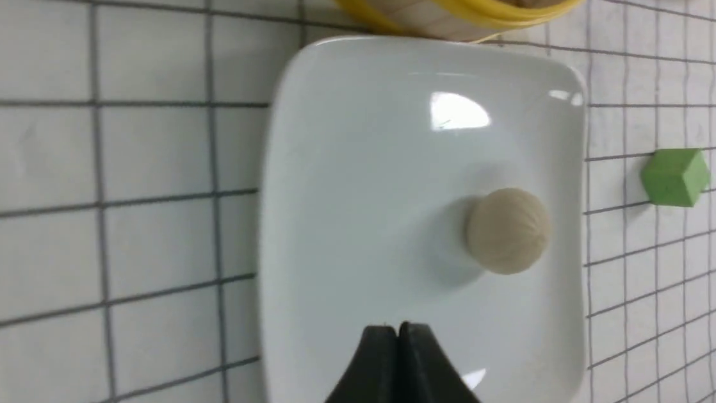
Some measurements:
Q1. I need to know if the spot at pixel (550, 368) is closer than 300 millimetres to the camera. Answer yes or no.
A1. No

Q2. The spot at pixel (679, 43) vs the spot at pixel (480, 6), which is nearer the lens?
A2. In the comparison between the spot at pixel (679, 43) and the spot at pixel (480, 6), the closer to the camera is the spot at pixel (480, 6).

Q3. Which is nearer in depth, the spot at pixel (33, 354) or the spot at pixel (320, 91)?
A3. Comparing the spot at pixel (33, 354) and the spot at pixel (320, 91), the smaller distance from the camera belongs to the spot at pixel (33, 354).

